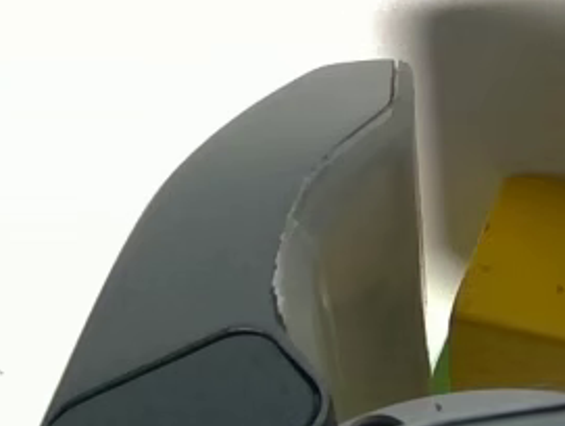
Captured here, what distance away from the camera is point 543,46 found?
0.458 ft

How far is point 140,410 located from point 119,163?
0.483 ft

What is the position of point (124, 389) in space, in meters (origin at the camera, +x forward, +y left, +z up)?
(0.076, 0.014, -0.015)

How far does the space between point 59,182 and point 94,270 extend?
33 millimetres

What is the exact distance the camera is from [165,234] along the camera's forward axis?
0.091m

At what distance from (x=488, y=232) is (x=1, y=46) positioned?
0.423 ft

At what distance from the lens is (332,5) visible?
0.155 metres

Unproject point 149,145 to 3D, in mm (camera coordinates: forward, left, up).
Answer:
(205, 32, 17)

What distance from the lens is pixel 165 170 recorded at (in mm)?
209

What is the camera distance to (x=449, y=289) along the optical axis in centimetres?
19.0

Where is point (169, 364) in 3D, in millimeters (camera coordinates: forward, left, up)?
(76, 10, -13)

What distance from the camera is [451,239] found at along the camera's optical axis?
0.180 meters

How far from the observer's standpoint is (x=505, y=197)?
155mm

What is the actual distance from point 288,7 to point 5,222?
13.4 centimetres

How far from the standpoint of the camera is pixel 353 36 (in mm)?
157

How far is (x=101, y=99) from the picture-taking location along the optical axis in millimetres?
202

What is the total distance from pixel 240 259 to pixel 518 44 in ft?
0.267
